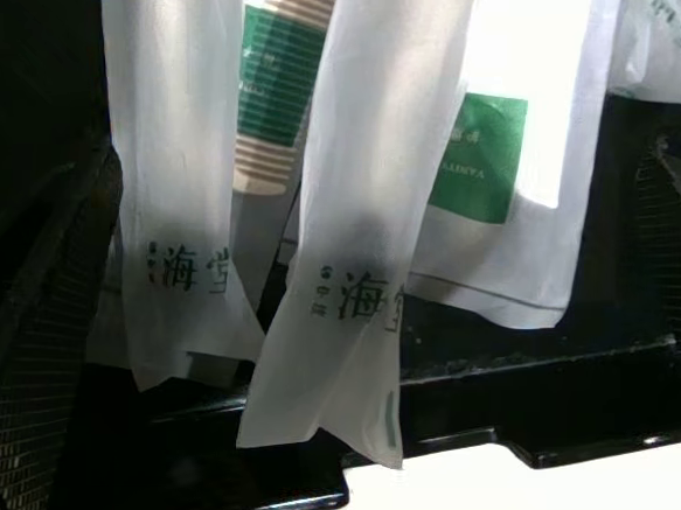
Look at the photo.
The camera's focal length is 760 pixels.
quick check: the spot at x=291, y=396 or the spot at x=645, y=103 closer to cam?

the spot at x=291, y=396

depth from camera for the spot at x=216, y=145
Measure in inches.

6.9 in

which one closer to camera, the spot at x=623, y=183 or the spot at x=377, y=175?

the spot at x=377, y=175

